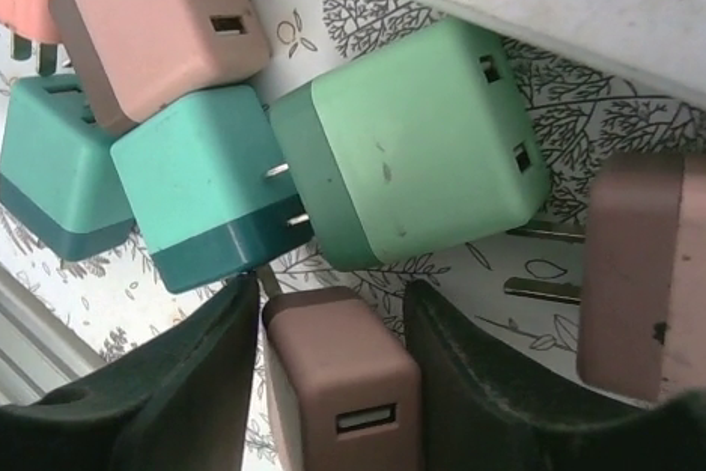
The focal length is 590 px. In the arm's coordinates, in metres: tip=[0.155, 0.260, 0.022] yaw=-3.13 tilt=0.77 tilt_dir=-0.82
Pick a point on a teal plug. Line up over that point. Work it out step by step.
Teal plug: at (59, 184)
Spot straight below the gripper: (331, 291)
Error right in the image ≈ -0.085 m
Error up in the image ≈ 0.019 m
Image right, in the arm's axes = (cos(yaw), sin(yaw)) = (cos(-3.13), sin(-3.13)) = (-1.000, -0.012)
Image up, in the arm's axes = (-sin(yaw), cos(yaw)) = (0.012, -1.000)
Move = error right × image right + error up × image up = -0.085 × (-1.000, -0.012) + 0.019 × (0.012, -1.000) = (0.085, -0.018) m
Target = tip + move = (0.155, 0.260) + (0.085, -0.018) = (0.240, 0.242) m
Distance to move = √(0.085² + (-0.018)²) = 0.087 m
Lined up already (within 0.02 m)? 0.087 ≥ 0.02, so no
